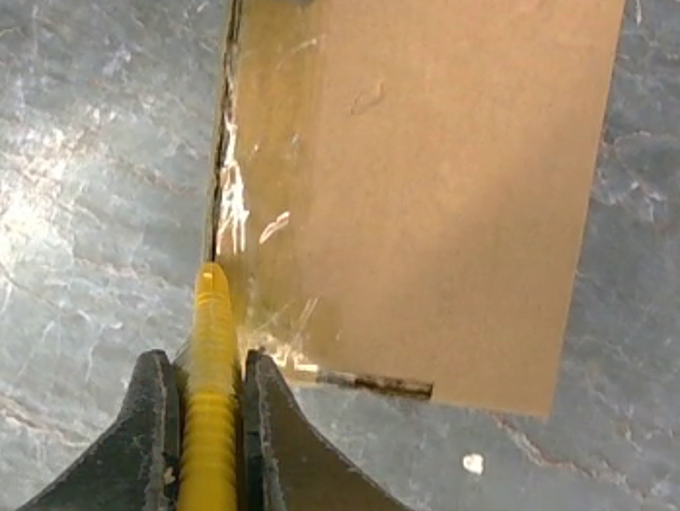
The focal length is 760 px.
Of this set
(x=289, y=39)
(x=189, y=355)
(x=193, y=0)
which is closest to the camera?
(x=189, y=355)

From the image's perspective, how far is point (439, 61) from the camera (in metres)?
0.19

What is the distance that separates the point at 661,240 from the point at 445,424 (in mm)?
88

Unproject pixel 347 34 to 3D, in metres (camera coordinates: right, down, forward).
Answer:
(0.001, -0.054, 0.191)

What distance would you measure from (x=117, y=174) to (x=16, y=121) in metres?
0.04

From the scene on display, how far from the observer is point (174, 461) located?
95 mm

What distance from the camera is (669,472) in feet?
0.86

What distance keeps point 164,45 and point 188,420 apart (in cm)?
15.7

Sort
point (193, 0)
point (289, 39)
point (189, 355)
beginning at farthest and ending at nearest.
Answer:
point (193, 0) > point (289, 39) > point (189, 355)

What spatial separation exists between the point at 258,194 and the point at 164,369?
3.04 inches

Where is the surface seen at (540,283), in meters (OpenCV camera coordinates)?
(0.050, 0.007, 0.201)

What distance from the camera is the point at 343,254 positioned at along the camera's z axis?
199 millimetres

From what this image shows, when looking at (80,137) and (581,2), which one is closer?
(581,2)

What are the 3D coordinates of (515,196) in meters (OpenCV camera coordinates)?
(0.043, -0.015, 0.198)

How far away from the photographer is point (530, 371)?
0.667ft

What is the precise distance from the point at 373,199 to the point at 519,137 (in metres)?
0.04

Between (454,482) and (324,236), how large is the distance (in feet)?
0.36

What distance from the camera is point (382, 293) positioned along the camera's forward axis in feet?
0.66

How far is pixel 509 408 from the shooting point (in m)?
0.20

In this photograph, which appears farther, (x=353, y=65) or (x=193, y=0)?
(x=193, y=0)

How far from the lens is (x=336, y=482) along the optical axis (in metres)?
0.09

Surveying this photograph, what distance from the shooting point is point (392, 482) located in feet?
0.85
